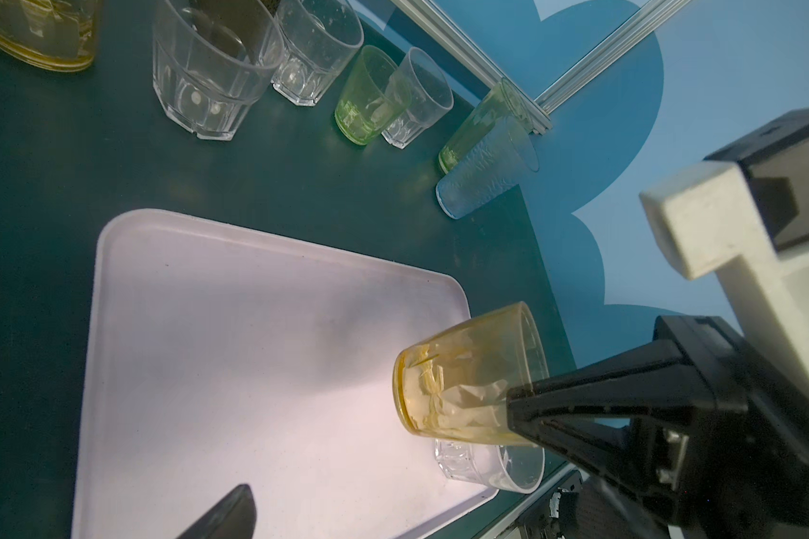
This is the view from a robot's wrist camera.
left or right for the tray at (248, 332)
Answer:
Easy: left.
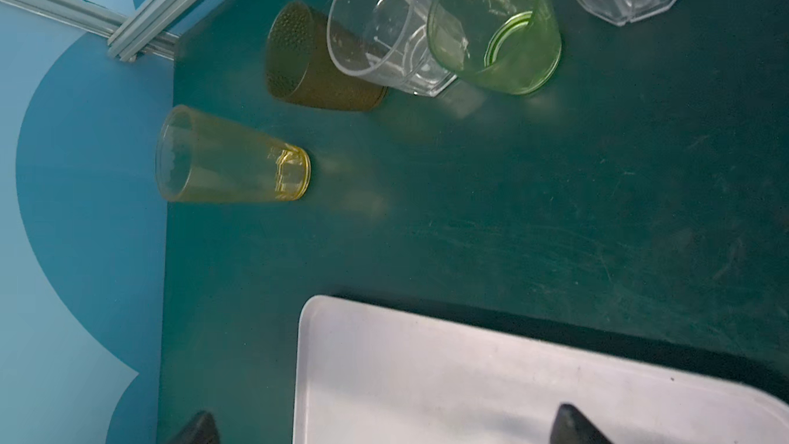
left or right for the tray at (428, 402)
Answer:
Easy: right.
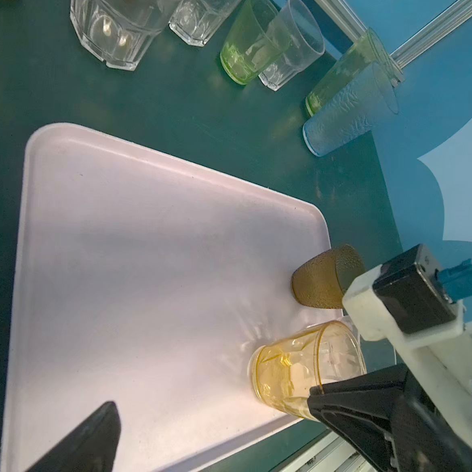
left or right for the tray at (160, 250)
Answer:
Easy: left.
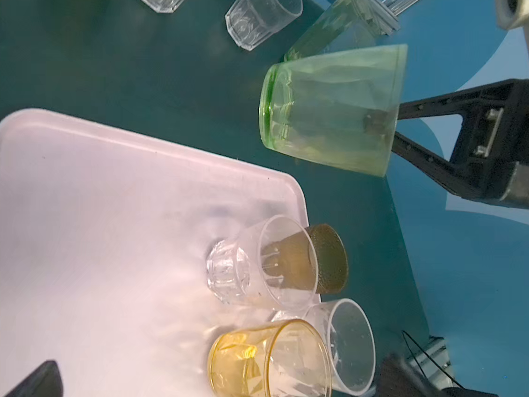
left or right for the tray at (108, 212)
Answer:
Easy: left.
